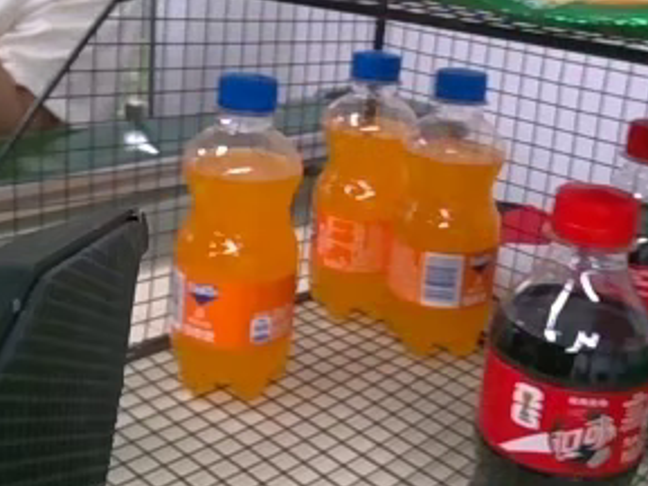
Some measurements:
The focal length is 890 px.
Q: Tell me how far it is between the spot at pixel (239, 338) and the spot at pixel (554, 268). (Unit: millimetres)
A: ~175 mm.
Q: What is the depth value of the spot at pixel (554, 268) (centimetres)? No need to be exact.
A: ~31 cm.
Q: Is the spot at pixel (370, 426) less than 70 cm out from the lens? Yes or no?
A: Yes.
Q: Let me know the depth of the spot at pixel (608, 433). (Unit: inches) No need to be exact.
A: ~12 in.
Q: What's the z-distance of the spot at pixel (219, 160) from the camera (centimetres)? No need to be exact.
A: ~42 cm.
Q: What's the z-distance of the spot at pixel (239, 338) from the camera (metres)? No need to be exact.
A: ~0.43 m.
